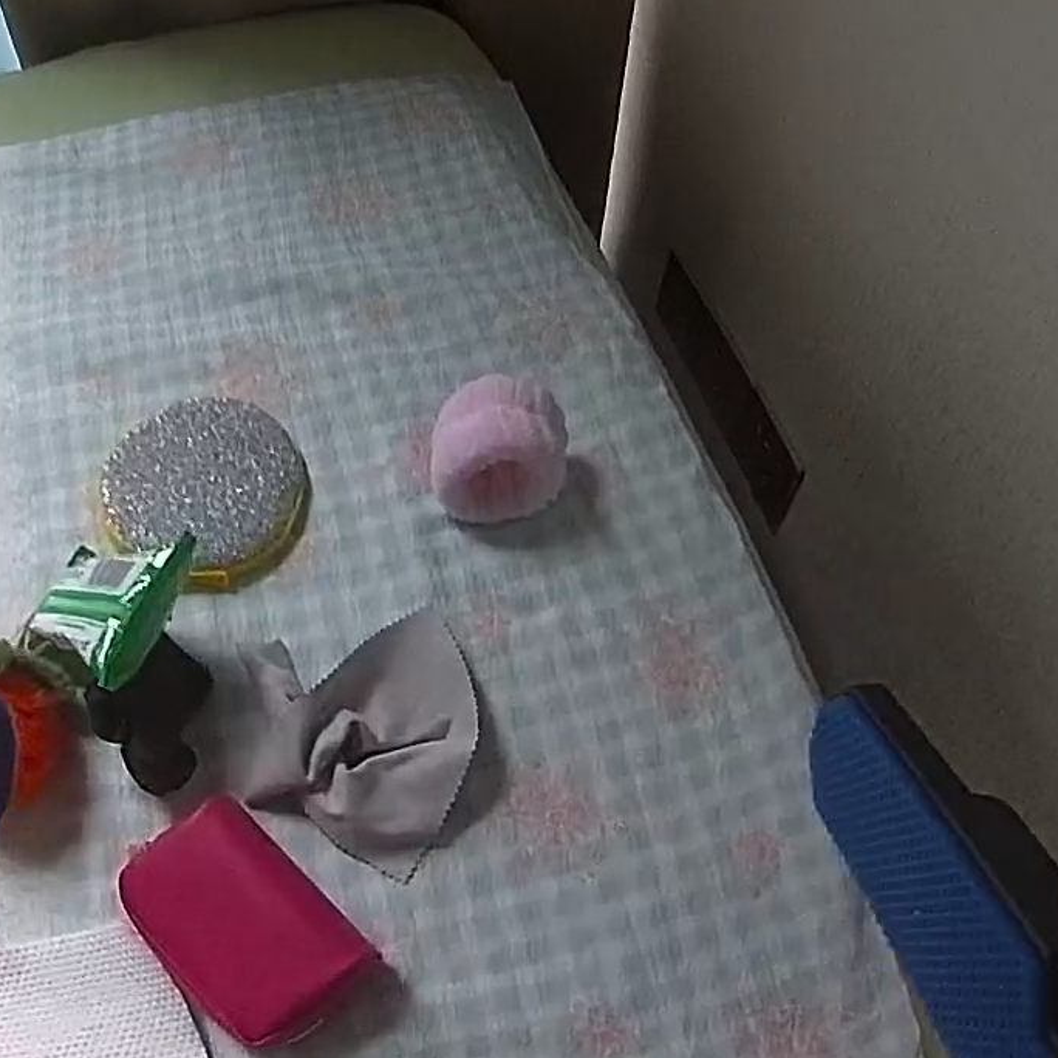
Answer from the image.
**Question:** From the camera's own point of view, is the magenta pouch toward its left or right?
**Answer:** left

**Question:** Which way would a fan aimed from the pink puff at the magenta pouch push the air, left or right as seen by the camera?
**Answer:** left

